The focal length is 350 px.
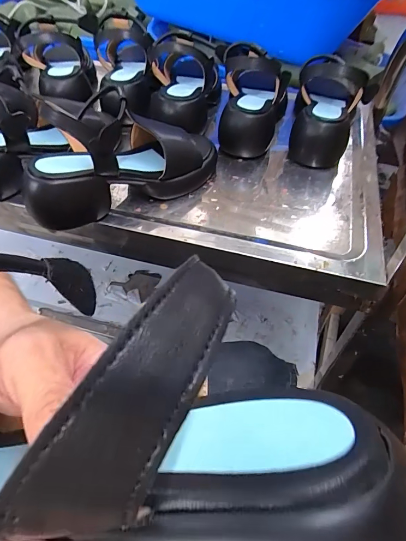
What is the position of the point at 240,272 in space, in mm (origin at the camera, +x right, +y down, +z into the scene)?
(43, 2, 409)

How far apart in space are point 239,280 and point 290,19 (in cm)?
69.7

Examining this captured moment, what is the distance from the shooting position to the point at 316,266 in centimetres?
37.8

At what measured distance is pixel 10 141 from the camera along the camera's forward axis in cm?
40.6

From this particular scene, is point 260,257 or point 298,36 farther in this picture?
point 298,36

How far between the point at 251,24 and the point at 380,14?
97.3cm

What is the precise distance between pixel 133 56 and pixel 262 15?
32.0cm

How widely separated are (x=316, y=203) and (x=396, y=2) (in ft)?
4.734

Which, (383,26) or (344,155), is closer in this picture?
(344,155)

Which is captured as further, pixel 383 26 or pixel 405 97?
pixel 383 26

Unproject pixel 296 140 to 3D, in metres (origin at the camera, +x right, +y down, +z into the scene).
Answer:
(0.135, -0.188, 0.510)

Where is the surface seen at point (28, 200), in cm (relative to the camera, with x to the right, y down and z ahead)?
(-19.4, -7.7, 39.1)

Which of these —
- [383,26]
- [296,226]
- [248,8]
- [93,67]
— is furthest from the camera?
[383,26]

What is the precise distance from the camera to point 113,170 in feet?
1.276

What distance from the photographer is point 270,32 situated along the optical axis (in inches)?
33.18

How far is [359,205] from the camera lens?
17.57 inches

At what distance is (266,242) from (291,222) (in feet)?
0.184

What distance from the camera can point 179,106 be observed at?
0.509 meters

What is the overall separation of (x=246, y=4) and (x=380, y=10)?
979 mm

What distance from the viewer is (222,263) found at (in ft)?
1.334

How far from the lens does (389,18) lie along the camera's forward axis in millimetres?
1424

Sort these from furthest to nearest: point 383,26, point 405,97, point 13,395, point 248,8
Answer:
point 383,26 → point 405,97 → point 248,8 → point 13,395

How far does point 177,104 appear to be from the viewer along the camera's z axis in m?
0.509
